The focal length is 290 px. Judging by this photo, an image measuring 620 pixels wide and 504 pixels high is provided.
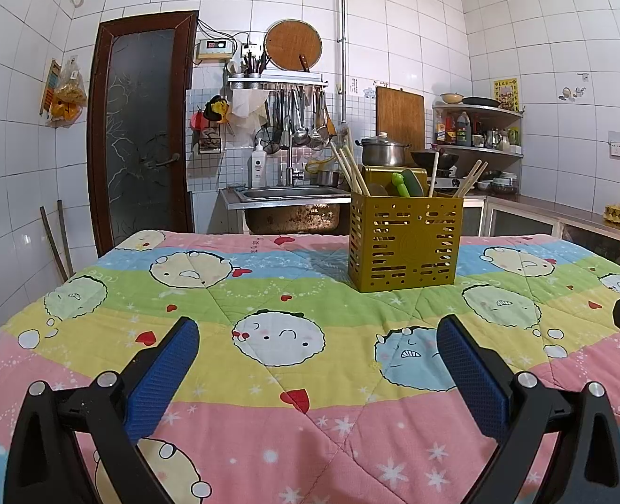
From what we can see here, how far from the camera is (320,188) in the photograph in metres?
1.556

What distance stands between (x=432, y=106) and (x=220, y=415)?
236.2 centimetres

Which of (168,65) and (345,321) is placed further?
(168,65)

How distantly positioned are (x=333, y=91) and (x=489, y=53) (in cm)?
155.4

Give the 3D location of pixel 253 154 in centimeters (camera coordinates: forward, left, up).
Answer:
(153.8, 31.5, 54.2)

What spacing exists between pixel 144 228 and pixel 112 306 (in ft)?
4.732

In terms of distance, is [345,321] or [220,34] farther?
[220,34]

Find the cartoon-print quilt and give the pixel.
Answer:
(269,409)

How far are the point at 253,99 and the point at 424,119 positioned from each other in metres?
1.291

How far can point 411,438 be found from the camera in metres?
0.161

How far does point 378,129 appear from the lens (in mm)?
1785

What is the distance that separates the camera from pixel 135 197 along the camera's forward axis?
4.758 ft

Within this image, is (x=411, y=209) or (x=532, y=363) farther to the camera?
(x=411, y=209)

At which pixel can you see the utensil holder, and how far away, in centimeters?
(406, 244), 37.3 centimeters

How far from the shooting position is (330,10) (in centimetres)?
143.4

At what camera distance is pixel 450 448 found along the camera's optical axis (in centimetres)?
14.5

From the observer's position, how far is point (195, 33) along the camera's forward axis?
4.053ft

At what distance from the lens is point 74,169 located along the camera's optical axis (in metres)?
1.237

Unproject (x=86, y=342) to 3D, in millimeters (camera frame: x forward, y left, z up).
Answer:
(228, 236, -99)
